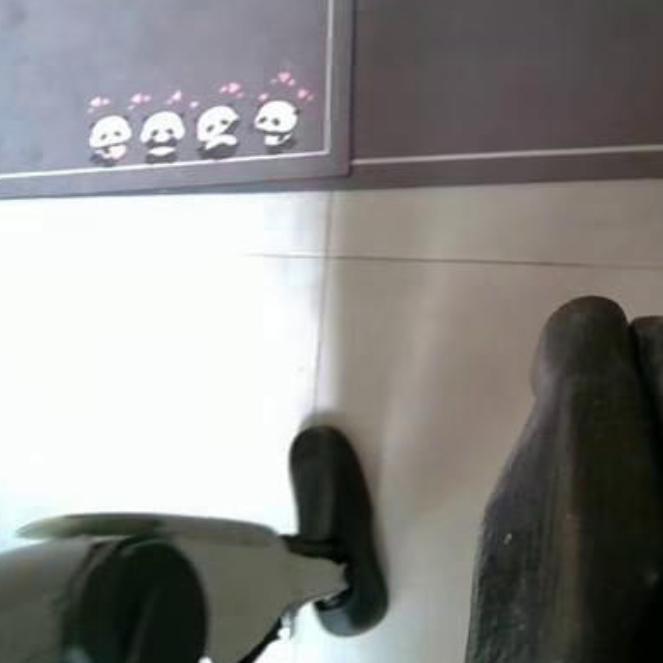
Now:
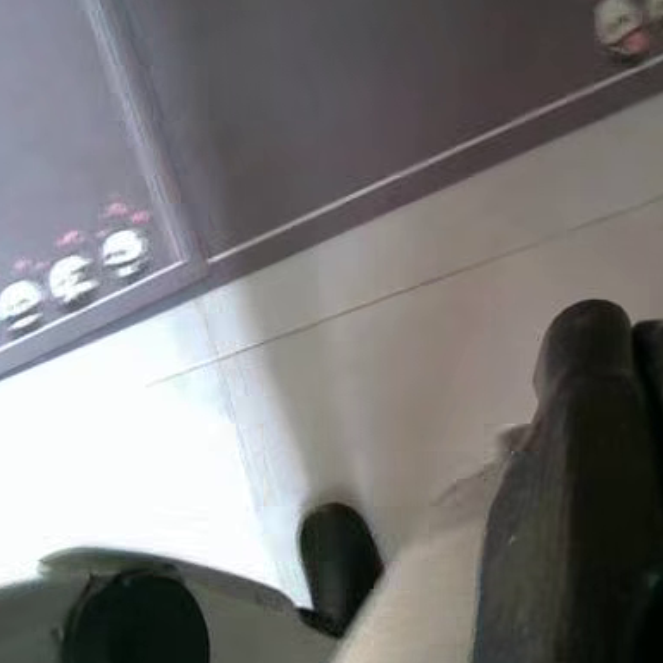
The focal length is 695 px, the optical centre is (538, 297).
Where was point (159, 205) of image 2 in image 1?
[327, 91]
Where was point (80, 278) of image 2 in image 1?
[227, 130]
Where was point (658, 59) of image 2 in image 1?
out of view
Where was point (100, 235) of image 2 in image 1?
[261, 97]
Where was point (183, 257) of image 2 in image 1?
[330, 148]
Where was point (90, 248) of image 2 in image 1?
[246, 106]
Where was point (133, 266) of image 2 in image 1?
[281, 138]
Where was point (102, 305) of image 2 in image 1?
[238, 163]
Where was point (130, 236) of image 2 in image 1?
[288, 109]
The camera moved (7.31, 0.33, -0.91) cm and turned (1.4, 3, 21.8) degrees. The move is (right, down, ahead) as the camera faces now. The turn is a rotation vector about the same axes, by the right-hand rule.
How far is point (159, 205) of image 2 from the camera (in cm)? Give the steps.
In image 1: (327, 91)
Lens distortion: small
With the camera's turn undone = (327, 91) rotated by (-1.4, -3, -21.8) degrees = (229, 206)
Shift in x = 229 - 159 = 70 px
Pixels from centre = 229 - 538 = -309 px
Depth = (focal length * move right - pixels from centre * move ahead) / shift = (695 * 7.31 - (-309) * (-0.91)) / 70 = (5080.45 - 281.19) / 70 = 4799.26 / 70 = 68.6 cm
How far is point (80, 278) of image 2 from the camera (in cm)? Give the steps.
In image 1: (227, 130)
Lens distortion: small
With the camera's turn undone = (227, 130) rotated by (-1.4, -3, -21.8) degrees = (146, 280)
Shift in x = 146 - 80 = 66 px
Pixels from centre = 146 - 538 = -392 px
Depth = (focal length * move right - pixels from centre * move ahead) / shift = (695 * 7.31 - (-392) * (-0.91)) / 66 = (5080.45 - 356.72) / 66 = 4723.73 / 66 = 71.6 cm
